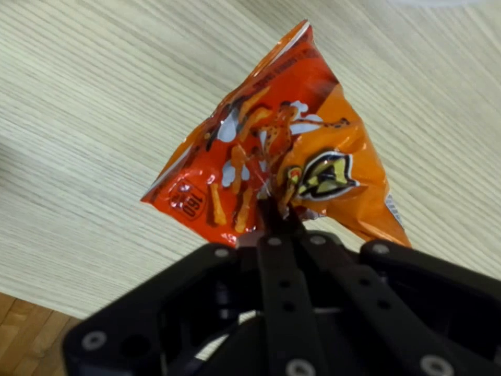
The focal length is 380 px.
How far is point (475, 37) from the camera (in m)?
0.316
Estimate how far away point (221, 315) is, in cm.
12.1
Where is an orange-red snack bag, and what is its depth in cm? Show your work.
Location: (282, 147)
Endpoints: (185, 225), (363, 128)
Apparent size = √((363 - 185)² + (225 - 128)²) = 203 px
Real size ≈ 8.1 cm
Depth = focal length · real size / apparent size = 380 · 8.1 / 203 = 15.2 cm
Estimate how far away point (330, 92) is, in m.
0.147
